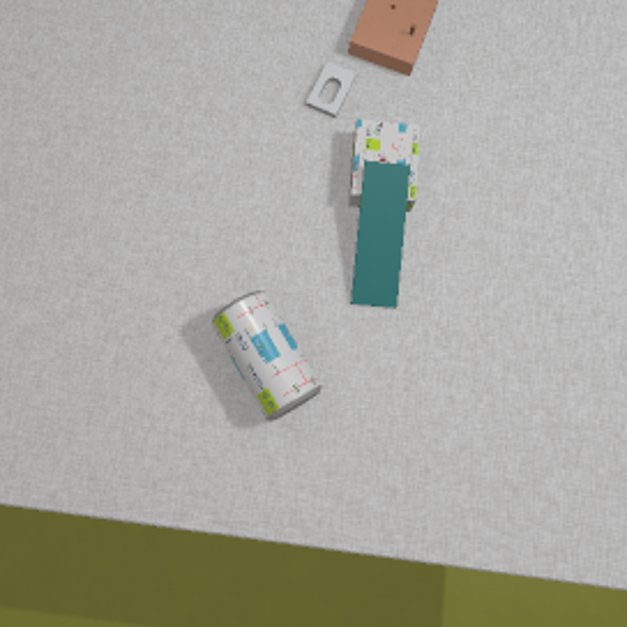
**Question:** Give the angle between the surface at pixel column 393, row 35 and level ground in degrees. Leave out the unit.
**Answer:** 0

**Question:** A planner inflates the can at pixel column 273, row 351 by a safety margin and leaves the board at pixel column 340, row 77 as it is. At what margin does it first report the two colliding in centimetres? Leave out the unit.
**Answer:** 24

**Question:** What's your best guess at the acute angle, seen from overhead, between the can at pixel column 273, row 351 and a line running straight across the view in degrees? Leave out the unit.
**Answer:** 59

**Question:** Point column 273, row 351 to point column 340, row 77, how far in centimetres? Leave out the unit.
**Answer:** 36

